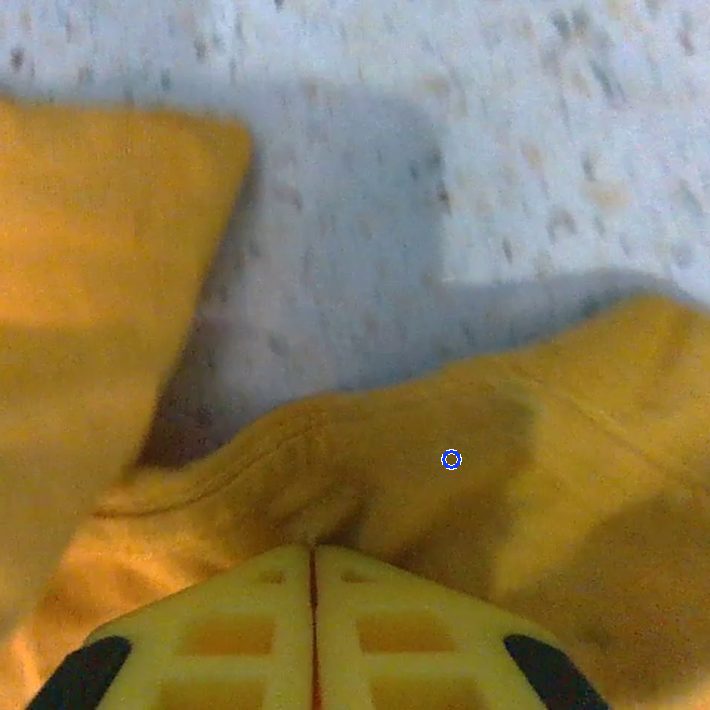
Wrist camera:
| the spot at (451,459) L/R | right |
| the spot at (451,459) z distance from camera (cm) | 8.5 |
